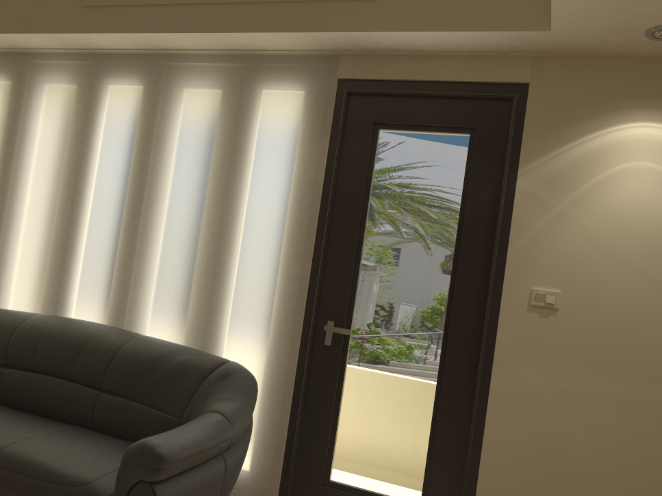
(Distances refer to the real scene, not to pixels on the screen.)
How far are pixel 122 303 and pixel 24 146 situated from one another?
1343 millimetres

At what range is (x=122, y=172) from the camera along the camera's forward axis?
3764 mm

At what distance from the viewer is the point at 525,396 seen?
9.45 ft

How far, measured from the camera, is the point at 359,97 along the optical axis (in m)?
3.32

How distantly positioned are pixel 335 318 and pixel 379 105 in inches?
46.2

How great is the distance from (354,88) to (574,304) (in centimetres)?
159

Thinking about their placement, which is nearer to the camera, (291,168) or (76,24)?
(291,168)

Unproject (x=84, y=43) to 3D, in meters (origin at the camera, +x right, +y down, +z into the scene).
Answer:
(-1.54, -1.28, 3.79)

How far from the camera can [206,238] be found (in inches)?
139

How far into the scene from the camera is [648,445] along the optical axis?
8.82 ft

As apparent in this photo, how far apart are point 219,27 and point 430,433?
2.41m

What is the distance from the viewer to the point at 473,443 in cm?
294

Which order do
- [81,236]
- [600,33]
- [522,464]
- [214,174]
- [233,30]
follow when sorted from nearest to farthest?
[600,33]
[522,464]
[233,30]
[214,174]
[81,236]

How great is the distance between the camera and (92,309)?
3.75 m

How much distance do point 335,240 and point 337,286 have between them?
25 centimetres

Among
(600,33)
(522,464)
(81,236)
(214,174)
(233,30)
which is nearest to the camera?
(600,33)

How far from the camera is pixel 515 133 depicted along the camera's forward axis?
3.00 meters

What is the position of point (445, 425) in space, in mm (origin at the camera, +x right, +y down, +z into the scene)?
(568, 880, 3014)

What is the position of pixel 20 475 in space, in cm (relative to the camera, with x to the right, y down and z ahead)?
(-129, 94, 252)

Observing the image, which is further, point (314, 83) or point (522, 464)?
point (314, 83)

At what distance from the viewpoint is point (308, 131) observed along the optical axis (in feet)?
11.0

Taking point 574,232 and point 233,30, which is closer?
point 574,232

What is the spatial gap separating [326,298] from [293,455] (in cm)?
85
